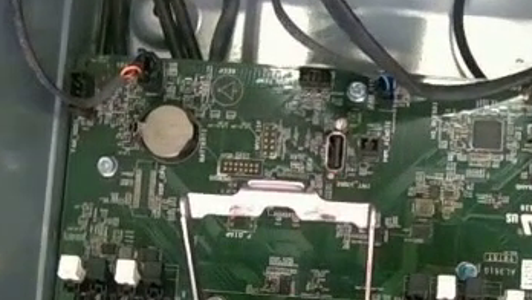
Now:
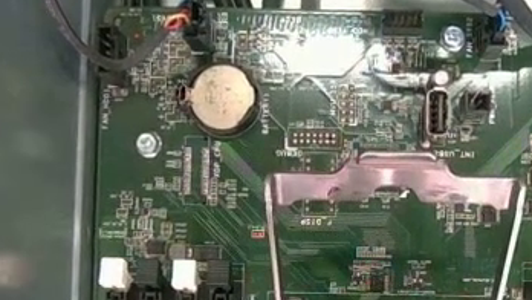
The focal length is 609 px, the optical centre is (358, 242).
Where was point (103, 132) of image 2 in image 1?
[71, 154]
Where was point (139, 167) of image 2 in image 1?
[99, 184]
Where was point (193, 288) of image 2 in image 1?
[132, 283]
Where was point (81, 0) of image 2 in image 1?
[59, 49]
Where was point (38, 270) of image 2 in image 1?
[9, 262]
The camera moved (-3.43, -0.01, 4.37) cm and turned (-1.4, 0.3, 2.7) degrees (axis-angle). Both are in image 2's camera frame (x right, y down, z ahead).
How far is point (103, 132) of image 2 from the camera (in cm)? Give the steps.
Same point in image 1: (71, 154)
Lens distortion: small
Without the rotation = (71, 154) rotated by (1.4, -0.3, -2.7) degrees = (62, 152)
Parallax in x = 62 − 103 = -41 px
Pixels from centre = 62 − 358 = -296 px
Depth = (focal length × move right − pixels from centre × move ahead) ÷ parallax = (609 × (-3.43) − (-296) × 4.37) ÷ (-41) = (-2088.87 − (-1293.52)) ÷ (-41) = -795.35 ÷ (-41) = 19.4 cm
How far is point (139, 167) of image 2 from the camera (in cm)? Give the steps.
Same point in image 1: (99, 184)
Lens distortion: small
Without the rotation = (99, 184) rotated by (1.4, -0.3, -2.7) degrees = (92, 181)
Parallax in x = 92 − 139 = -47 px
Pixels from centre = 92 − 358 = -266 px
Depth = (focal length × move right − pixels from centre × move ahead) ÷ parallax = (609 × (-3.43) − (-266) × 4.37) ÷ (-47) = (-2088.87 − (-1162.42)) ÷ (-47) = -926.45 ÷ (-47) = 19.7 cm
